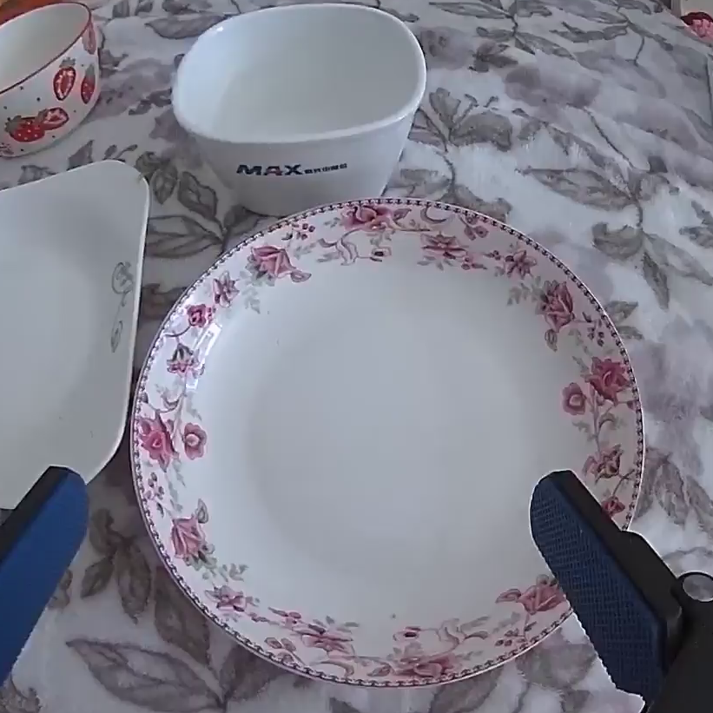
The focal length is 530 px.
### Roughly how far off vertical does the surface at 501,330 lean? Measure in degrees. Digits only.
74

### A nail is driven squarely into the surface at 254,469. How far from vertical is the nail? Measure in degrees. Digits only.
9

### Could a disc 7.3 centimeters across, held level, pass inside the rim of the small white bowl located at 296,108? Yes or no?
Yes

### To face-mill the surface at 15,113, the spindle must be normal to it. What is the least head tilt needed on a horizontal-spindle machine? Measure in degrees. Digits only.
12

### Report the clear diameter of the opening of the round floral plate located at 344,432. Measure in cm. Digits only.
17.0

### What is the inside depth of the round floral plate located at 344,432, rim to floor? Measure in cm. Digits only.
2.5

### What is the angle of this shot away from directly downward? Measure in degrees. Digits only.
25

